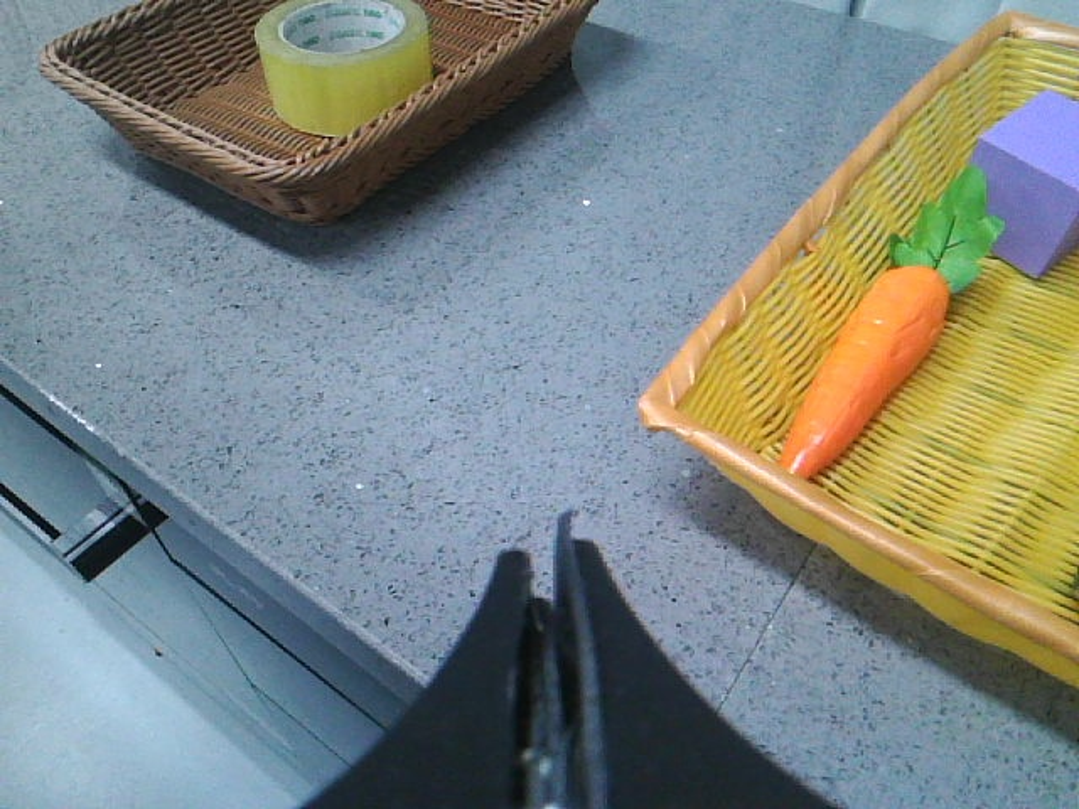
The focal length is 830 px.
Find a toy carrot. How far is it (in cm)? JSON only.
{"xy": [889, 332], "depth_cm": 37.3}
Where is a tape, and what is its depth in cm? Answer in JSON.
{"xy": [343, 59], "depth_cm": 50.7}
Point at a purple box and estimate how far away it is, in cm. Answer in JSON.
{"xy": [1029, 155], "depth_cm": 40.8}
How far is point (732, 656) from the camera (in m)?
0.315
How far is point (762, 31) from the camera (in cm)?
66.8
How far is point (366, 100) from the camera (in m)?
0.523
